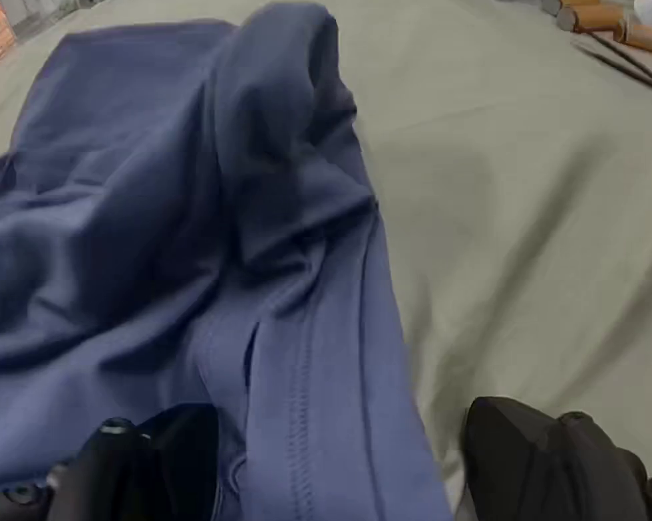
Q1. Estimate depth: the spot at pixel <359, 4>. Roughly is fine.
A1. 10 inches

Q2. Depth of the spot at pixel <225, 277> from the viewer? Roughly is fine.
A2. 5 inches

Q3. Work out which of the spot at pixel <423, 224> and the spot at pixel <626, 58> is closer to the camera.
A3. The spot at pixel <423, 224>

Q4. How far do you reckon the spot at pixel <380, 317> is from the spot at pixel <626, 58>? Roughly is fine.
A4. 10 inches

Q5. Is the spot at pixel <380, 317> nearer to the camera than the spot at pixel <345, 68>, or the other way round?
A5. The spot at pixel <380, 317>

